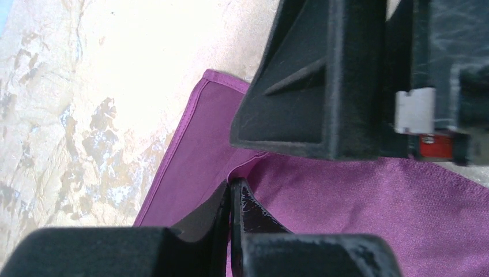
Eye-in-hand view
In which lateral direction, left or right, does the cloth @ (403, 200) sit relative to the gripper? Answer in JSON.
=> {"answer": "right"}
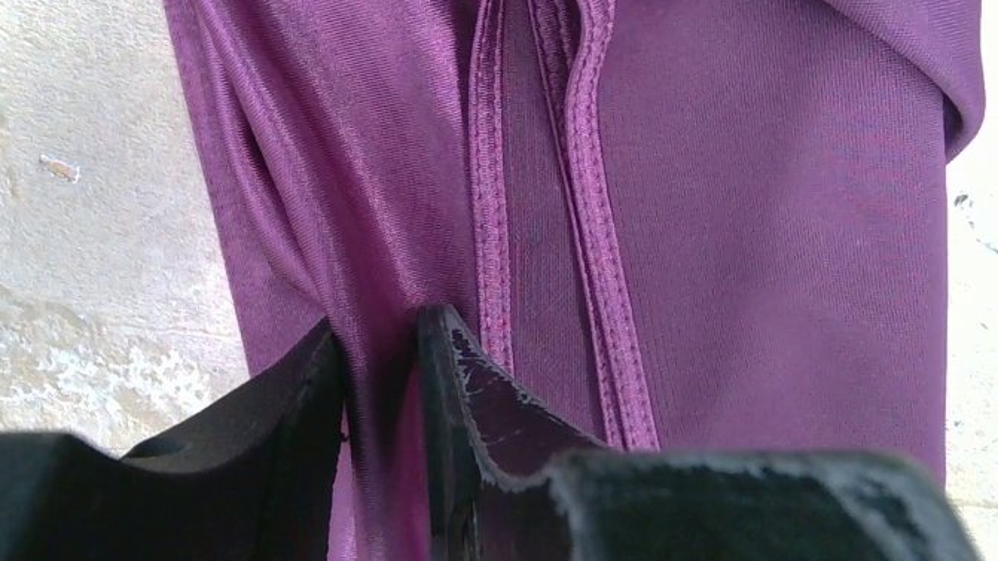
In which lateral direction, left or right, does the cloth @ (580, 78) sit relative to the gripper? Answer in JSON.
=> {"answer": "right"}
